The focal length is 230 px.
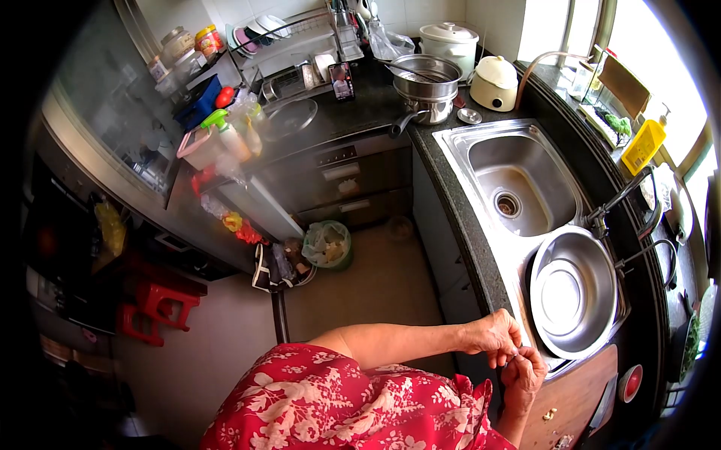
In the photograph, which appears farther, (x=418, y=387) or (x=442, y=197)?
(x=442, y=197)

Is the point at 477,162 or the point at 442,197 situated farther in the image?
the point at 477,162

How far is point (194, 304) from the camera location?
1326 mm

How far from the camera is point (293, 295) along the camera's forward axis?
1326 millimetres

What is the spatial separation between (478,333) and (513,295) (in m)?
0.235

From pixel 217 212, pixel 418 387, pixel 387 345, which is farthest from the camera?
pixel 217 212

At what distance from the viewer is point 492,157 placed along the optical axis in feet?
2.499

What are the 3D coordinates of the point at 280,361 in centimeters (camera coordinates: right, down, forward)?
(-9.0, 13.3, 18.8)

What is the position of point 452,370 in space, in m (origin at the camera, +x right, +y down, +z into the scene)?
(0.436, 0.774, 1.014)

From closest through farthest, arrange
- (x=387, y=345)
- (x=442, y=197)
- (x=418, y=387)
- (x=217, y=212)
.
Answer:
(x=418, y=387) → (x=387, y=345) → (x=442, y=197) → (x=217, y=212)

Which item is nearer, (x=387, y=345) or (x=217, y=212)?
(x=387, y=345)

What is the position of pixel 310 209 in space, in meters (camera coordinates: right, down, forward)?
(-0.296, -0.085, 1.094)

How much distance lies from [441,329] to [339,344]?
5.70 inches

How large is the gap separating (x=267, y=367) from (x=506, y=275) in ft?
1.639

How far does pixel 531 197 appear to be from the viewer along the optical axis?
2.306ft

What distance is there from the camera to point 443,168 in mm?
597

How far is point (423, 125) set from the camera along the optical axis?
2.232 ft

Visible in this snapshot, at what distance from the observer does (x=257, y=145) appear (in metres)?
0.728

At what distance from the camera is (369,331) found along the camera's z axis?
12.19 inches

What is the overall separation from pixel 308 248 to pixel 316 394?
1074mm

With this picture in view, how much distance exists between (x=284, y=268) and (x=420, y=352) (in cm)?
108.2

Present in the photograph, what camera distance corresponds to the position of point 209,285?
4.619 feet

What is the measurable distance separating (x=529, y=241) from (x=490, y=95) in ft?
1.747
